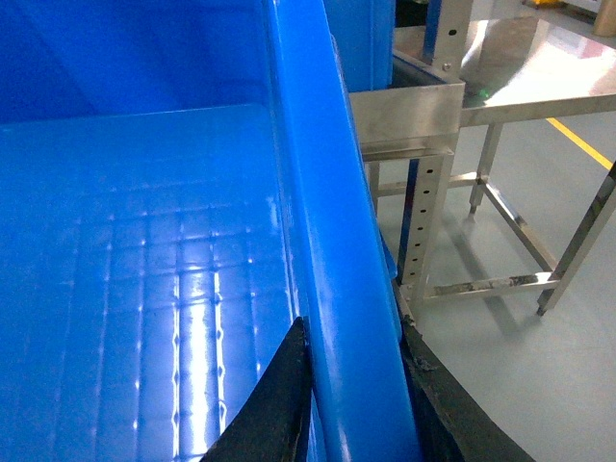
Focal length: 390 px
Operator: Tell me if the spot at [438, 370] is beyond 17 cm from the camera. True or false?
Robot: False
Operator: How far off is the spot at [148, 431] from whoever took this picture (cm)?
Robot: 20.0
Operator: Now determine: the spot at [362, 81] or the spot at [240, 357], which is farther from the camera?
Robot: spot at [362, 81]
